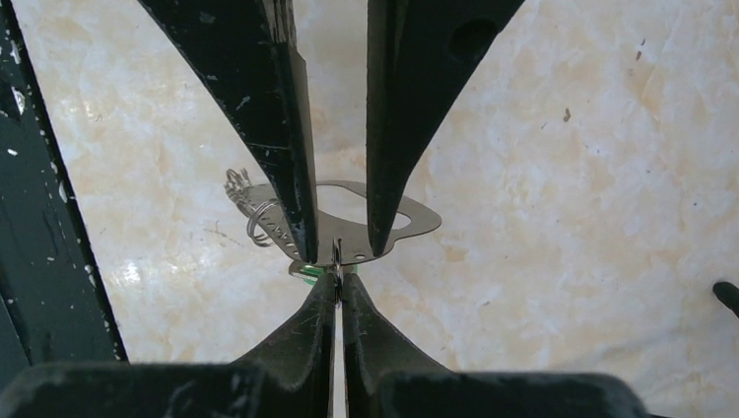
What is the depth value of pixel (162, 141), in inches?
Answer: 11.7 in.
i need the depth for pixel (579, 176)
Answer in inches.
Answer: 14.5 in.
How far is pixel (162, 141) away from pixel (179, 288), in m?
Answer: 0.113 m.
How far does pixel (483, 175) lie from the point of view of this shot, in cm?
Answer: 35.1 cm.
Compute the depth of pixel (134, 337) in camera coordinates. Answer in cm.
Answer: 32.4 cm.
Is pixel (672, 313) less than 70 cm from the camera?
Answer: Yes.
